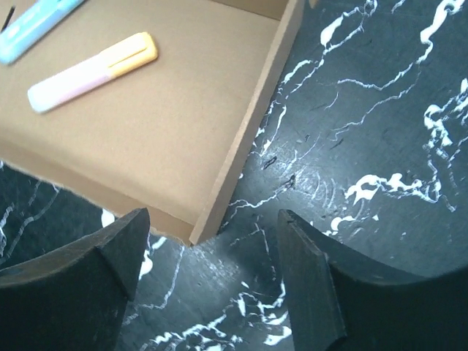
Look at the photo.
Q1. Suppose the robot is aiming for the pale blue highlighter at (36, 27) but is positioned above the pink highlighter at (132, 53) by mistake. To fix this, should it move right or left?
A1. Left

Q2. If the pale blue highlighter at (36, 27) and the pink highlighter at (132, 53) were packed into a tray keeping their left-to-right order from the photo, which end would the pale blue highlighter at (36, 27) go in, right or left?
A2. Left

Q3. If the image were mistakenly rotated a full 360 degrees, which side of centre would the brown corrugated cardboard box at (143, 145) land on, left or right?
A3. Left

